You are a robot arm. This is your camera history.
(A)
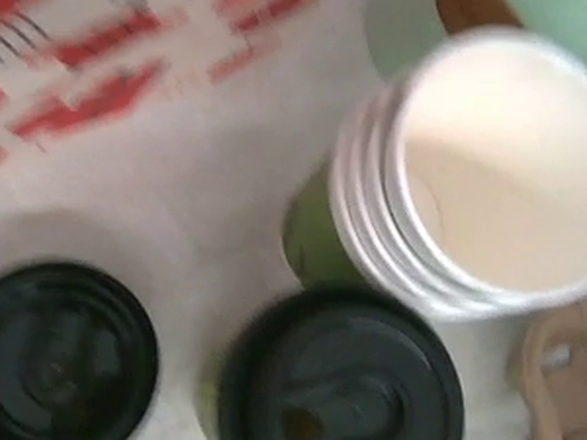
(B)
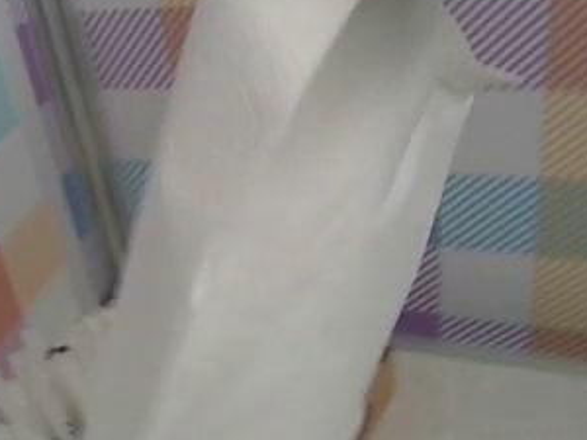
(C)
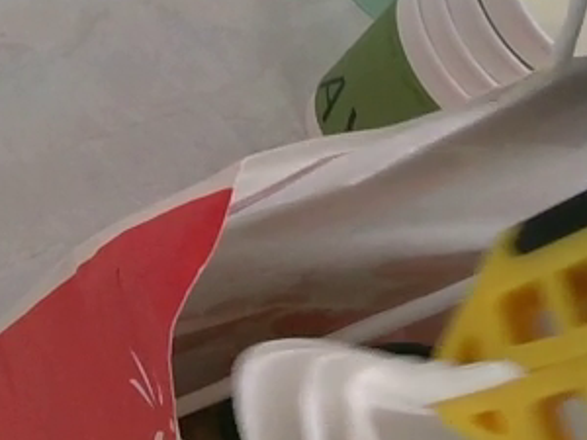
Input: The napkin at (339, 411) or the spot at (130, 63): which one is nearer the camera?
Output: napkin at (339, 411)
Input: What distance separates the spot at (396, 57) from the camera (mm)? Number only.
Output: 364
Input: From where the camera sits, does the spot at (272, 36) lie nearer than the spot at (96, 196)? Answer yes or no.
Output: No.
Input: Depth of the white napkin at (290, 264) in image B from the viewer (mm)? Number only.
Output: 217
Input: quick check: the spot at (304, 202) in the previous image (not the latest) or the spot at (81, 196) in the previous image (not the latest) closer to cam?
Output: spot at (304, 202) in the previous image (not the latest)
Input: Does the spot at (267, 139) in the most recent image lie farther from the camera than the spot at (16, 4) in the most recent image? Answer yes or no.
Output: Yes.
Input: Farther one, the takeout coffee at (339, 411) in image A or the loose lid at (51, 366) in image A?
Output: loose lid
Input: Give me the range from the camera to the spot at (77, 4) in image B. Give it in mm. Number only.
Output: 766
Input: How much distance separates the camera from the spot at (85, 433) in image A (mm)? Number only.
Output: 323
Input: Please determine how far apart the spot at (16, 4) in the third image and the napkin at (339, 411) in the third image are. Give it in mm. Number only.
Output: 299
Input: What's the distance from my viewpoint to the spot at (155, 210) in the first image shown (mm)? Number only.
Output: 373
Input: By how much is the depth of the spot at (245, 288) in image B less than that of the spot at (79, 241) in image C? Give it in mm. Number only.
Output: 138
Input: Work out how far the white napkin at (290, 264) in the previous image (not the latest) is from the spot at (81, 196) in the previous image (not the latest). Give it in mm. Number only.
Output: 694
